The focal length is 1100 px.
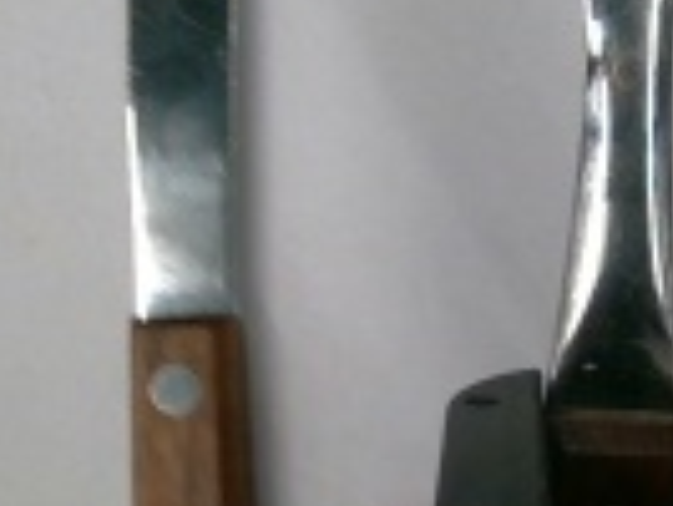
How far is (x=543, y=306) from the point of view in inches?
5.38

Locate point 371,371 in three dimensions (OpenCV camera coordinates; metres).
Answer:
(0.005, 0.015, 0.140)

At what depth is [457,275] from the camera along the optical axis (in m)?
0.140

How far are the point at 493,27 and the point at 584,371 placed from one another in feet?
0.218

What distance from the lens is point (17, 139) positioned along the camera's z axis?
15.7 cm

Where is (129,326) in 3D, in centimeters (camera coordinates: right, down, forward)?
(-2.6, 1.0, 14.8)

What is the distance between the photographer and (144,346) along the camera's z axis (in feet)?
0.458

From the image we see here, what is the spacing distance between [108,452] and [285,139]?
0.153 feet

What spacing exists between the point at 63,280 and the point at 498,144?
6.0 centimetres

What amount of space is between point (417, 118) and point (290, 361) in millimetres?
35

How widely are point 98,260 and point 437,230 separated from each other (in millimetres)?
45

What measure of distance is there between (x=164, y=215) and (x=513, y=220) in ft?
0.149

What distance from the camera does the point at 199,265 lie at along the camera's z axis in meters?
0.145

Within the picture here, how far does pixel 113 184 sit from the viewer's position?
15.2cm

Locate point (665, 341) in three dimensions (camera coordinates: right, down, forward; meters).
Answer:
(0.028, 0.007, 0.090)

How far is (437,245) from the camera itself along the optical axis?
141 millimetres

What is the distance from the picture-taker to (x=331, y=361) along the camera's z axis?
5.56 inches

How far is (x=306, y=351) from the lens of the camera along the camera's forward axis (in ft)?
0.467
